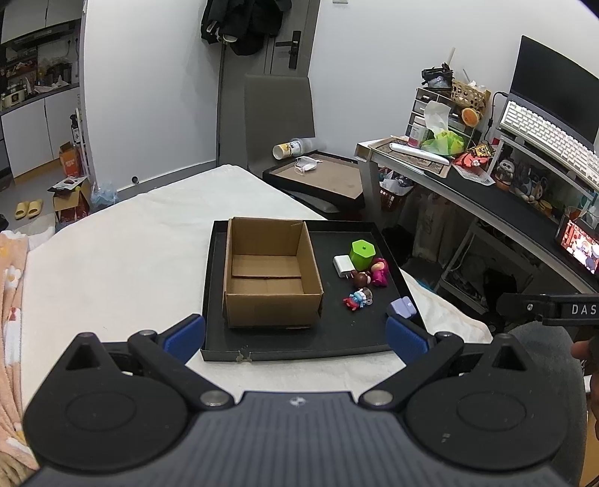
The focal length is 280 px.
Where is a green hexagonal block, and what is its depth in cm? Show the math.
Location: (363, 254)
Endpoints: (350, 249), (372, 261)
Size in pixels = √((372 − 350)² + (261 − 249)²) = 25 px
Real size ≈ 5.7 cm
Distance from the camera = focal length × real size ÷ size in pixels = 280 × 5.7 ÷ 25 = 63.8 cm
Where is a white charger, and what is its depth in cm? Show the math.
Location: (343, 265)
Endpoints: (338, 255), (349, 277)
Size in pixels = √((349 − 338)² + (277 − 255)²) = 25 px
Real size ≈ 5.8 cm
Distance from the camera = focal length × real size ÷ size in pixels = 280 × 5.8 ÷ 25 = 65.0 cm
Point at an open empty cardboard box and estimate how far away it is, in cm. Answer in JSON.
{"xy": [270, 273], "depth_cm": 59.1}
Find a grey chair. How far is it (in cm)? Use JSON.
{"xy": [279, 112], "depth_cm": 112.5}
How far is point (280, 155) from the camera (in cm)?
113.8
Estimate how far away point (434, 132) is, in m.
0.672
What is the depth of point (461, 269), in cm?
93.2
